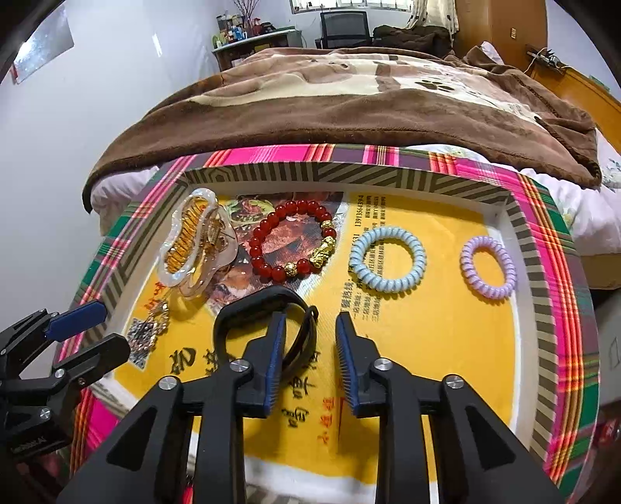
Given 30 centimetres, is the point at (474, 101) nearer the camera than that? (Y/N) N
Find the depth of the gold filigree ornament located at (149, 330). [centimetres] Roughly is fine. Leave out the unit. 16
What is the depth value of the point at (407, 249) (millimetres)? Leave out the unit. 164
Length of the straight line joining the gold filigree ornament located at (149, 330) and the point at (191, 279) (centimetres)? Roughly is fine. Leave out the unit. 7
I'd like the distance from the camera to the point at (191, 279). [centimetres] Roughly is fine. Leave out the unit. 15
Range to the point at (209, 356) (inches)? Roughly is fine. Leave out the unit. 6
